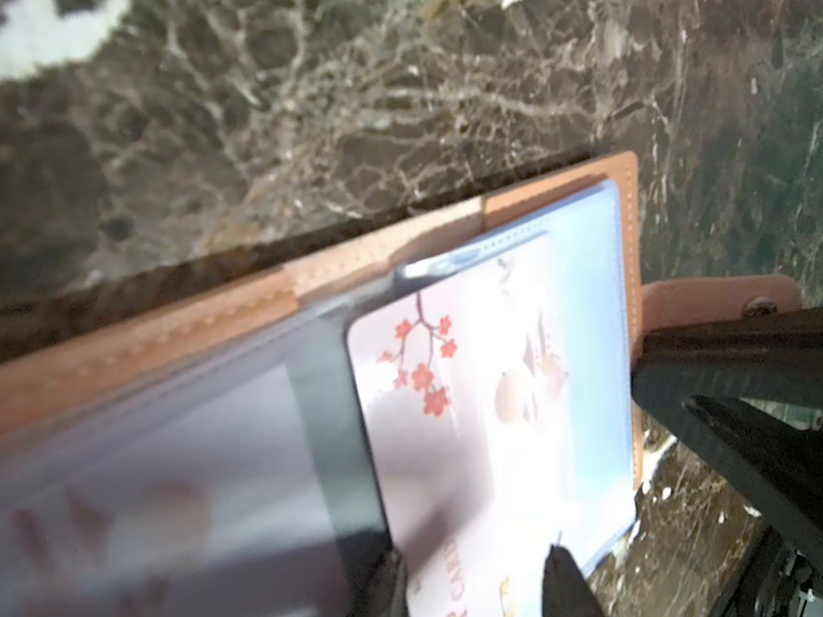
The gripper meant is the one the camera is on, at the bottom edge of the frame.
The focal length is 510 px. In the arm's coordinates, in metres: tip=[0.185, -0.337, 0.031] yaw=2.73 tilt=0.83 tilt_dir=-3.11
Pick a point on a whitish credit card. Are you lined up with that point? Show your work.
Whitish credit card: at (465, 395)
Spot straight below the gripper: (433, 557)
Gap right in the image ≈ 0.008 m
Gap up in the image ≈ 0.029 m
Image right, in the arm's axes = (cos(yaw), sin(yaw)) = (cos(2.73), sin(2.73)) = (-0.916, 0.400)
Image up, in the arm's axes = (-sin(yaw), cos(yaw)) = (-0.400, -0.916)
Move = gap right * image right + gap up * image up = 0.008 * (-0.916, 0.400) + 0.029 * (-0.400, -0.916) = (-0.019, -0.023) m
Target = tip + move = (0.185, -0.337) + (-0.019, -0.023) = (0.166, -0.360) m
Length of the move = sqrt((-0.019)^2 + (-0.023)^2) = 0.030 m
Lined up (within 0.02 m)? 0.030 >= 0.02, so no
